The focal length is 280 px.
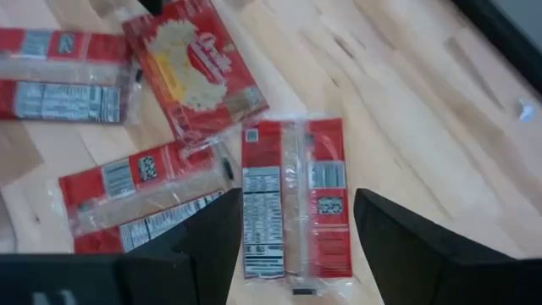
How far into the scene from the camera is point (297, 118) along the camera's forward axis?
0.985 feet

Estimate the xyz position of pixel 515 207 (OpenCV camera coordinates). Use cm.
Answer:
(25.0, 5.6, 28.1)

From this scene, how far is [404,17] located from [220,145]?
269 mm

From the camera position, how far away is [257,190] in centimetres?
27.6

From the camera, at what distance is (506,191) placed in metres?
0.284

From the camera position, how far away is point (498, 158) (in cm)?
29.1

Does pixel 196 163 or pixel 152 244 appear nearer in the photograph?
pixel 152 244

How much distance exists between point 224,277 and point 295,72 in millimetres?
267

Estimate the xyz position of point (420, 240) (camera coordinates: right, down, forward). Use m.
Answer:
(0.035, 0.021, 0.065)

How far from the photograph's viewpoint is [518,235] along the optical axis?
0.275m

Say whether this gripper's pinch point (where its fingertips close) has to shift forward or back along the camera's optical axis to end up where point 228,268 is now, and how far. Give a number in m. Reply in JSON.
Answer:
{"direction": "back", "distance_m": 0.024}

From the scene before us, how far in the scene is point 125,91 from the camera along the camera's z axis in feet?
0.978

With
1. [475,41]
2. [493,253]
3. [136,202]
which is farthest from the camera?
[475,41]

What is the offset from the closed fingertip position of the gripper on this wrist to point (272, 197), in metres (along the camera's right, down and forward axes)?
(-0.013, 0.025, 0.164)

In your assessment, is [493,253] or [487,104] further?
[487,104]

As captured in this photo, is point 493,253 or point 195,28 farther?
point 195,28

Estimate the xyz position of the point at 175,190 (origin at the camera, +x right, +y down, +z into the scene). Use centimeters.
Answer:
(-10.0, 3.7, 27.5)

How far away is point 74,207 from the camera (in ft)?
0.898

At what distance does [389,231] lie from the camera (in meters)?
0.079

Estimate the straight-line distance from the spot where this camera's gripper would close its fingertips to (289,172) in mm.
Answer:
172

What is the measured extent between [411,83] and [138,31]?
320 mm

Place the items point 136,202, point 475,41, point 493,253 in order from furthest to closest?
point 475,41 → point 136,202 → point 493,253

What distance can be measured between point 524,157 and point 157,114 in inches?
15.77

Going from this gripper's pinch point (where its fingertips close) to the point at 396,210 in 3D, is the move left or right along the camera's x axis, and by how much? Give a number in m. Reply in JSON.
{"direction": "right", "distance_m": 0.027}

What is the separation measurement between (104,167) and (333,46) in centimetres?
28.5

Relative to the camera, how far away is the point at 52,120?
11.60 inches

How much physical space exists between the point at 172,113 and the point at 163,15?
121 mm
